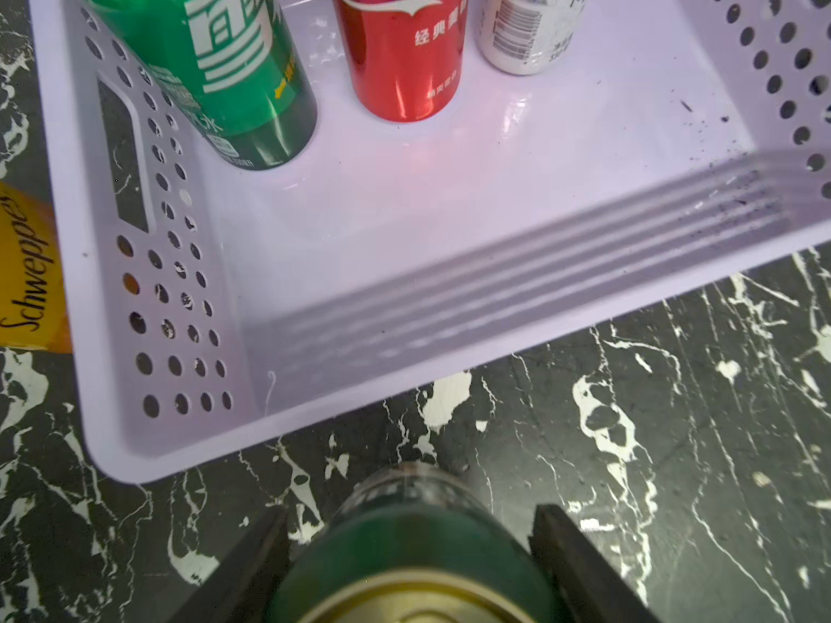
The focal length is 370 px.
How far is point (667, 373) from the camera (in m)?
0.190
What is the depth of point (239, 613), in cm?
6.2
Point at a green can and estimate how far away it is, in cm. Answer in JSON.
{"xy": [216, 48], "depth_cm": 13.9}
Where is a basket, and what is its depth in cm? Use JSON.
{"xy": [723, 132], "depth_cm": 21.2}
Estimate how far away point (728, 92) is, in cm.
21.4
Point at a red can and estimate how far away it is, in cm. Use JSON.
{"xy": [404, 37], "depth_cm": 16.2}
